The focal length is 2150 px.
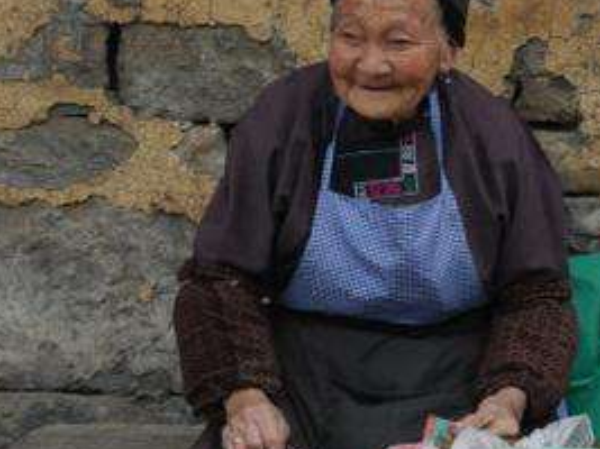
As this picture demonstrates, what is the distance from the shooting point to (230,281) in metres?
3.63

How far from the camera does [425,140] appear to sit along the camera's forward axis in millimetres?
3659

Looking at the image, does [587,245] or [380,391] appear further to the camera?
[587,245]

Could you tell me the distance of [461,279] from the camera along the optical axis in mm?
3630

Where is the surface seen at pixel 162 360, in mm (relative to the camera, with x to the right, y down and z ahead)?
(-283, 280, 4492)

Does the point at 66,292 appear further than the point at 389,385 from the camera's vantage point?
Yes

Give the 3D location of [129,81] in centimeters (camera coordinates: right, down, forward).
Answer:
(-35, -29, 439)

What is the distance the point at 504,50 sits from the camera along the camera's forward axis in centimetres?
422

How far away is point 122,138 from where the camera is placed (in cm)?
440

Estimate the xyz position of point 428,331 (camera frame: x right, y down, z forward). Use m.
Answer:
(0.22, 0.18, 3.68)

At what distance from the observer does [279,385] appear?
3608 mm

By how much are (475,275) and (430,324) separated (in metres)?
0.12

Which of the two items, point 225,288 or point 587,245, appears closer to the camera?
point 225,288

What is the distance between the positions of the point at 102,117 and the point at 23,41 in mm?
222

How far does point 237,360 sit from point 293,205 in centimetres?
27

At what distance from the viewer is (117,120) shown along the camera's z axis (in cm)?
439

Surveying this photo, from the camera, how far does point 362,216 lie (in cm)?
360

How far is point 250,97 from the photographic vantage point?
436 centimetres

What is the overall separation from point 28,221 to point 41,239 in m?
0.05

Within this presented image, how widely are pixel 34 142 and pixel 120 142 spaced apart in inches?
7.0

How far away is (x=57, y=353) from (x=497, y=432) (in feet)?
4.56
